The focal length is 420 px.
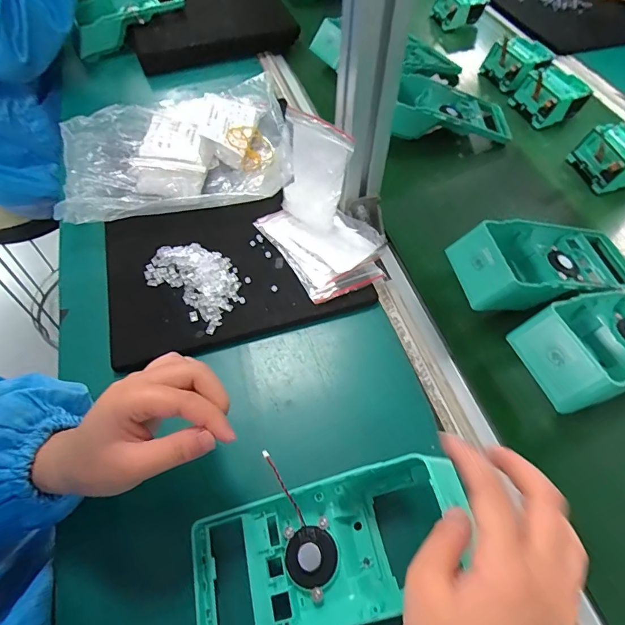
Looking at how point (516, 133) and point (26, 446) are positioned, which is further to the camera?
point (516, 133)

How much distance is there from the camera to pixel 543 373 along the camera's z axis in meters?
0.348

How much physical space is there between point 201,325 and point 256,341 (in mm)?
53

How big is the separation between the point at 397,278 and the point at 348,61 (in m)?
0.200

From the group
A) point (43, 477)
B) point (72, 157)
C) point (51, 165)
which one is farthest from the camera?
point (51, 165)

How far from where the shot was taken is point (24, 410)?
10.59 inches

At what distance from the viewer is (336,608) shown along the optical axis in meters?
0.261

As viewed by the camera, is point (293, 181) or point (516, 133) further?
point (516, 133)

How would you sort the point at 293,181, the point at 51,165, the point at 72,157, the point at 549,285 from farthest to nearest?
the point at 51,165
the point at 72,157
the point at 293,181
the point at 549,285

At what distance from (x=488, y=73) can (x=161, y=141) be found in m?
0.519

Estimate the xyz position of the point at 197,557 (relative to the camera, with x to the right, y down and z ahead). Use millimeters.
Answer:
(-79, 168, 288)

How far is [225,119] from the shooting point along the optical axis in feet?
1.650

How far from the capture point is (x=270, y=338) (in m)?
0.382

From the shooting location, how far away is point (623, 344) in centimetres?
37.3

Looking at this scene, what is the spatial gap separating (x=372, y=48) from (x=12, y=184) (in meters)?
0.741

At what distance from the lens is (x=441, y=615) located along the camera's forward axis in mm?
186

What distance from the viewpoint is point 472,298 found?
391 millimetres

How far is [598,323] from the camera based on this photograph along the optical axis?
0.383m

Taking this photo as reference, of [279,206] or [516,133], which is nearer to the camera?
[279,206]

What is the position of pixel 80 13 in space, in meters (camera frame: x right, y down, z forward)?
(-0.361, -0.464, 0.651)

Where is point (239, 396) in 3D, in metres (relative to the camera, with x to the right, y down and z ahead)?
(-0.062, 0.071, 0.356)

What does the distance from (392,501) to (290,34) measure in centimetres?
71.4

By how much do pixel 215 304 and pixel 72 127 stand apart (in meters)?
0.341
